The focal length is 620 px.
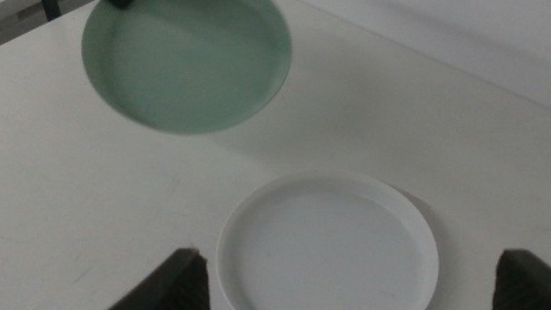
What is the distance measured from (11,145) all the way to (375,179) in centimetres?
37.7

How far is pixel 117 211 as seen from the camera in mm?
594

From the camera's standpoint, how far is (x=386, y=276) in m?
0.529

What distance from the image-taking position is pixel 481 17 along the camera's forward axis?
26.44 inches

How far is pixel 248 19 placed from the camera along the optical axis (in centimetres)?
58.6

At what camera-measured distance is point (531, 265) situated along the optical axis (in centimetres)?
10.5

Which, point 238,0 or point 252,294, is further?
point 238,0

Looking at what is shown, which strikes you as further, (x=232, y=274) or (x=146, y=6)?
(x=146, y=6)

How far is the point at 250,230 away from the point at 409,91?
263 millimetres

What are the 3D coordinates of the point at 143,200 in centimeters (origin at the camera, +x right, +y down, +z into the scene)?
(-12.4, 4.3, 60.2)

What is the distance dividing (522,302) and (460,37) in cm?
64.8

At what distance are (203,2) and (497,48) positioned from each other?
33.1 centimetres

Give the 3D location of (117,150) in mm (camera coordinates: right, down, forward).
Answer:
(-162, -5, 652)

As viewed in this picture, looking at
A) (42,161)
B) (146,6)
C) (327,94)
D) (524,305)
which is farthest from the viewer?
(327,94)

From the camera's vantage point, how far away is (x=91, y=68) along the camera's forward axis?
1.773 feet

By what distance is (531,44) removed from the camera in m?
0.649

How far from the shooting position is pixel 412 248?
0.548m

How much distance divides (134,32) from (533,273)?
1.712ft

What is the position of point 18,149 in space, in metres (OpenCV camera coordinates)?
(-0.264, -0.006, 0.661)

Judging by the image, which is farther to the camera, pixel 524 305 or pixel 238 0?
pixel 238 0

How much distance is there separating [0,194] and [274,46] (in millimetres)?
298

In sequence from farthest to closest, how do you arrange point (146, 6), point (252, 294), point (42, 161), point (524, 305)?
point (42, 161)
point (146, 6)
point (252, 294)
point (524, 305)

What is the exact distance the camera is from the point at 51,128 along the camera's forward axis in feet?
2.231
